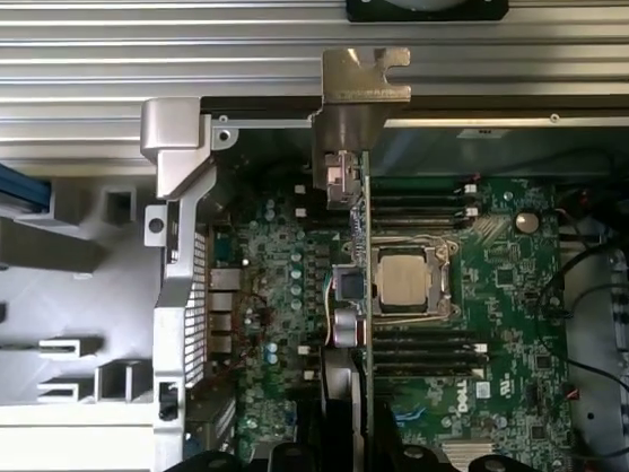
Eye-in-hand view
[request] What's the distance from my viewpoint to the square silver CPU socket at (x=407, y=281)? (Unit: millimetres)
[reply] Roughly 384 millimetres.
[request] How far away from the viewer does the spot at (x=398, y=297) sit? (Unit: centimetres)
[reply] Its depth is about 38.2 centimetres.
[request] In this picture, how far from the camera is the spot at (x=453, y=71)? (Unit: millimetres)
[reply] Approximately 439 millimetres.
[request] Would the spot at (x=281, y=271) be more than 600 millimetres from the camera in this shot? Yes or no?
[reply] No
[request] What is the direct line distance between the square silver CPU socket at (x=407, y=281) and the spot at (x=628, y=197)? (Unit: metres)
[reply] That's roughly 0.214 metres.
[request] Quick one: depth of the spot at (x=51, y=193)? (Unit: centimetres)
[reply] About 37.4 centimetres from the camera.
